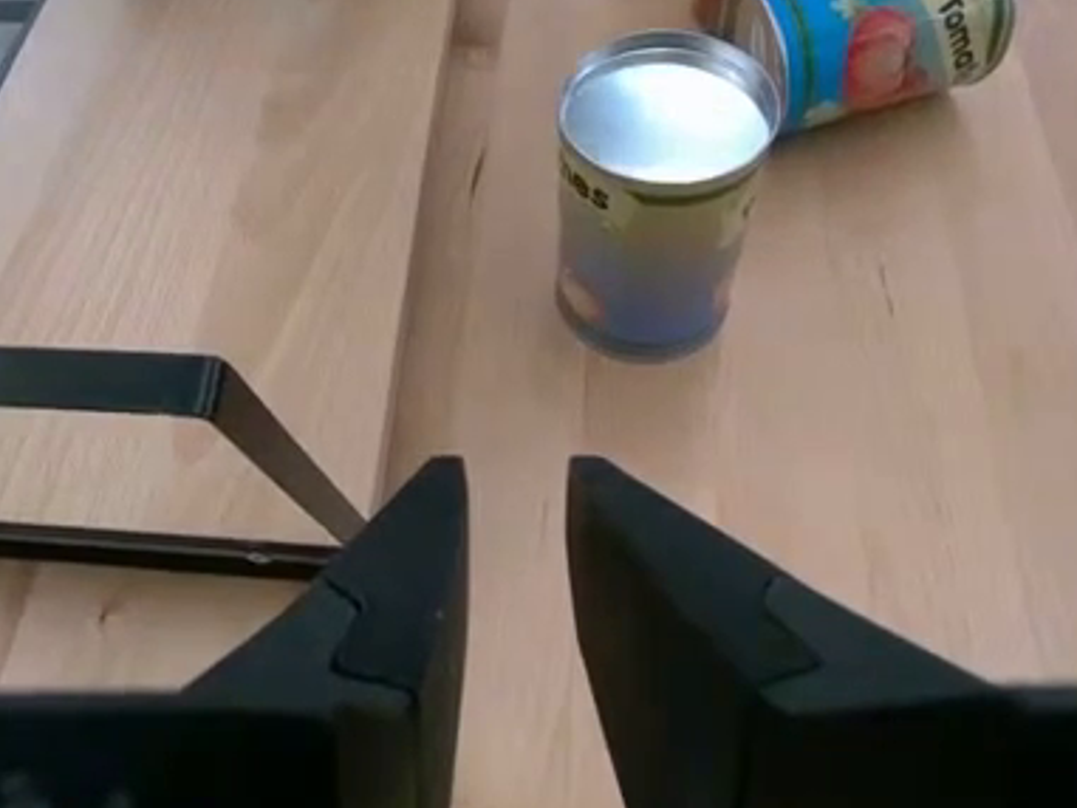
Operator: For the silver-topped can at [671, 100] to have a larger x coordinate than the blue-labelled can at [872, 26], which way must the x-axis increase across the image: right or left?
Robot: Left
Operator: Working leftmost-first in the camera view, which should be grasped before the other, the silver-topped can at [671, 100] or the blue-labelled can at [872, 26]?
Robot: The silver-topped can
